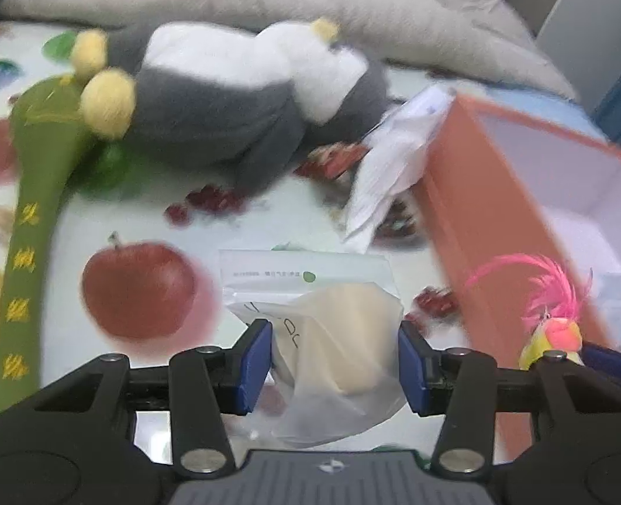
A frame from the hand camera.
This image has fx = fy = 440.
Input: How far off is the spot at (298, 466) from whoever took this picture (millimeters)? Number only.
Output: 62
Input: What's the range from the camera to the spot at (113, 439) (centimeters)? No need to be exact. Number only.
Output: 6
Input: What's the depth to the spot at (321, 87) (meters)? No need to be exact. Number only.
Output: 0.38
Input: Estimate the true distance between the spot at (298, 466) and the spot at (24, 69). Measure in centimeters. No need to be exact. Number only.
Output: 55
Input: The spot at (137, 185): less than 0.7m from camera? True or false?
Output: True.
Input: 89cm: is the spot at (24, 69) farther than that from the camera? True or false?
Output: False.
